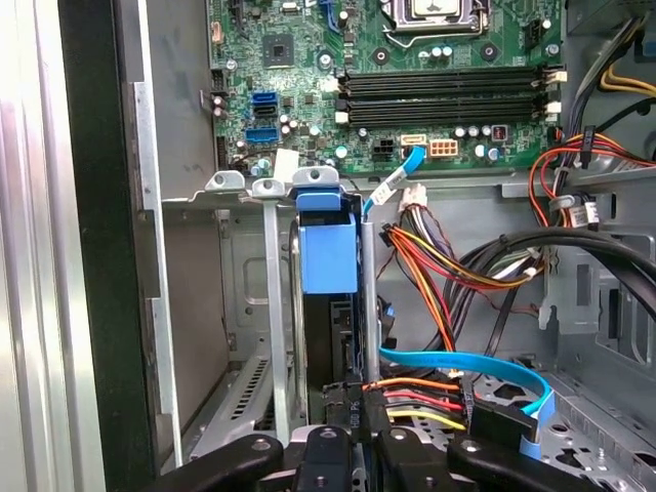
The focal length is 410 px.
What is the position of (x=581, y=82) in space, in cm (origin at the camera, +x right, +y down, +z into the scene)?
(18.7, -12.4, 29.6)

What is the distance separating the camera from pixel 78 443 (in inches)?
13.41

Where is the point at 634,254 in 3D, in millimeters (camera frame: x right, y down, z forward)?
(155, 2, 202)

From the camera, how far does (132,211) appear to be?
0.14 metres

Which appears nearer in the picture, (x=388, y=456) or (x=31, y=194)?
(x=388, y=456)

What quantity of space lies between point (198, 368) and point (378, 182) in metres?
0.18

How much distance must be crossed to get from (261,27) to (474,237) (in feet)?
0.73

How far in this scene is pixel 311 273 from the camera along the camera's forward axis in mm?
161

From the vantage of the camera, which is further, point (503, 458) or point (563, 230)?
point (563, 230)

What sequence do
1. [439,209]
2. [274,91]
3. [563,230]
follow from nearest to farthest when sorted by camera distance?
[563,230] → [274,91] → [439,209]

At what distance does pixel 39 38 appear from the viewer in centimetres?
31.3

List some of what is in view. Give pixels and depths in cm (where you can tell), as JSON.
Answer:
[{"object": "disk", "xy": [328, 269], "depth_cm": 16.0}, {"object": "light blue data cable", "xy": [472, 364]}]

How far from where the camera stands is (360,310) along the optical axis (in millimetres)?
172

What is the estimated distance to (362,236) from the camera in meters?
0.17

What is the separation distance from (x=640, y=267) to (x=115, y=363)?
0.798 feet

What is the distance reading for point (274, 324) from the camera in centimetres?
16.7

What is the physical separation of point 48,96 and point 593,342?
1.445 feet

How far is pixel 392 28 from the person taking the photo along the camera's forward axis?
291 mm
